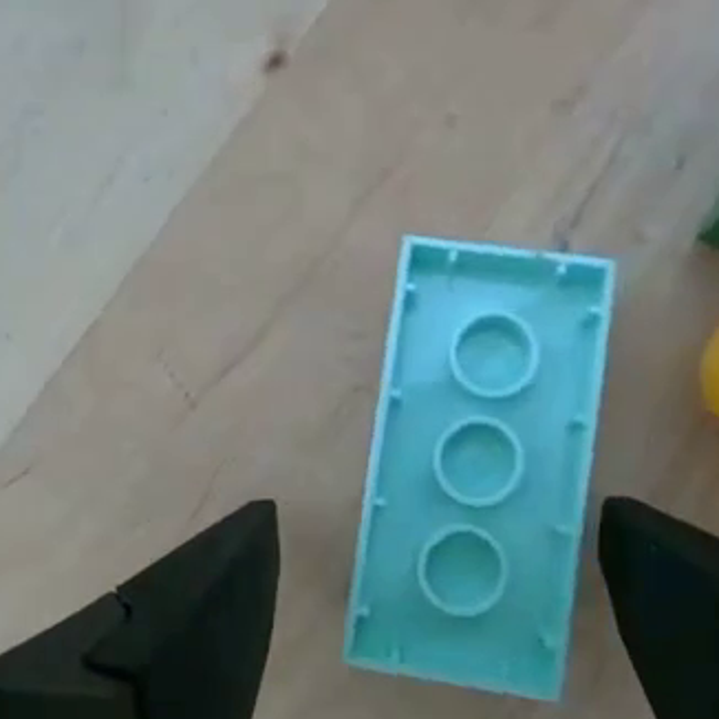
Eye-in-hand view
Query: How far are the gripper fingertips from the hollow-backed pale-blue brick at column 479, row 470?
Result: 1.1 centimeters
